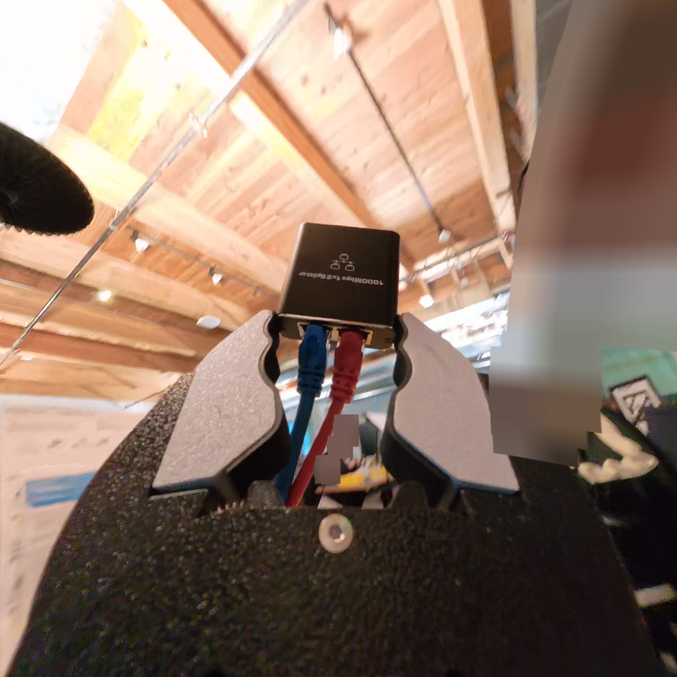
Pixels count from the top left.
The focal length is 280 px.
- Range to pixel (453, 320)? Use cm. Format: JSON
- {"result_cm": 400}
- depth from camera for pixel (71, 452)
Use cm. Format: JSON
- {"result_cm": 55}
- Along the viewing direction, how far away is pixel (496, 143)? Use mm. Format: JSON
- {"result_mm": 2170}
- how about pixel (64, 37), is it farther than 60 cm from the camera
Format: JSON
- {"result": true}
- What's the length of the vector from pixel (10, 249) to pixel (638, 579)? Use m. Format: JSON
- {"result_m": 4.35}
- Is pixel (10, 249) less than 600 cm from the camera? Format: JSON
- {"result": true}
